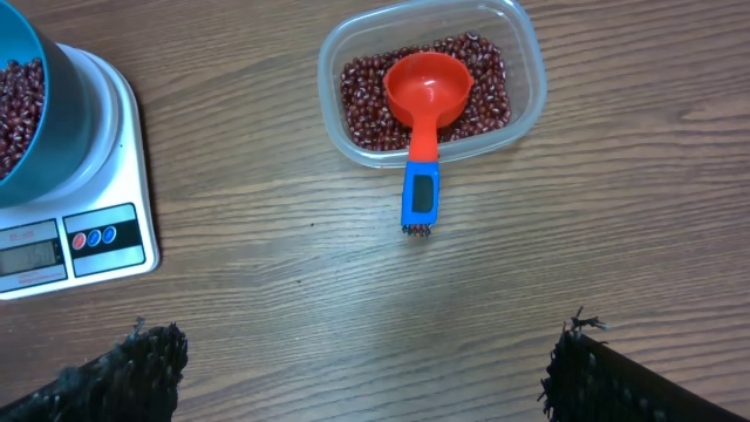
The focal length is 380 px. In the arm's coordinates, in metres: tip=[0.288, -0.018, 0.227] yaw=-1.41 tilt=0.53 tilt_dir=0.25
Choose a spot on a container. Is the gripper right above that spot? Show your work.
Container: at (407, 24)
Spot straight below the gripper: (386, 277)
Error right in the image: about 0.016 m
Error up in the image: about 0.196 m
Image right, in the arm's axes = (cos(yaw), sin(yaw)) = (cos(-1.41), sin(-1.41)) = (0.160, -0.987)
Image up, in the arm's axes = (-sin(yaw), cos(yaw)) = (0.987, 0.160)
Move = error right * image right + error up * image up = 0.016 * (0.160, -0.987) + 0.196 * (0.987, 0.160) = (0.196, 0.016) m
Goal = tip + move = (0.288, -0.018) + (0.196, 0.016) = (0.484, -0.002) m
Distance to move = sqrt(0.196^2 + 0.016^2) = 0.197 m
Lined up (within 0.02 m)? 0.197 >= 0.02, so no
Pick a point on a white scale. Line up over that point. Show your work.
White scale: at (76, 235)
Spot straight below the gripper: (386, 277)
Error right in the image: about -0.273 m
Error up in the image: about 0.033 m
Image right, in the arm's axes = (cos(yaw), sin(yaw)) = (cos(-1.41), sin(-1.41)) = (0.160, -0.987)
Image up, in the arm's axes = (-sin(yaw), cos(yaw)) = (0.987, 0.160)
Move = error right * image right + error up * image up = -0.273 * (0.160, -0.987) + 0.033 * (0.987, 0.160) = (-0.011, 0.275) m
Goal = tip + move = (0.288, -0.018) + (-0.011, 0.275) = (0.277, 0.257) m
Distance to move = sqrt((-0.011)^2 + 0.275^2) = 0.275 m
Lined up before the move (within 0.02 m)? 0.275 >= 0.02, so no
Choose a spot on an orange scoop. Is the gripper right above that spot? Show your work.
Orange scoop: at (428, 80)
Spot straight below the gripper: (386, 277)
Error right in the image: about 0.034 m
Error up in the image: about 0.165 m
Image right, in the arm's axes = (cos(yaw), sin(yaw)) = (cos(-1.41), sin(-1.41)) = (0.160, -0.987)
Image up, in the arm's axes = (-sin(yaw), cos(yaw)) = (0.987, 0.160)
Move = error right * image right + error up * image up = 0.034 * (0.160, -0.987) + 0.165 * (0.987, 0.160) = (0.168, -0.007) m
Goal = tip + move = (0.288, -0.018) + (0.168, -0.007) = (0.456, -0.025) m
Distance to move = sqrt(0.168^2 + (-0.007)^2) = 0.168 m
Lined up (within 0.02 m)? 0.168 >= 0.02, so no
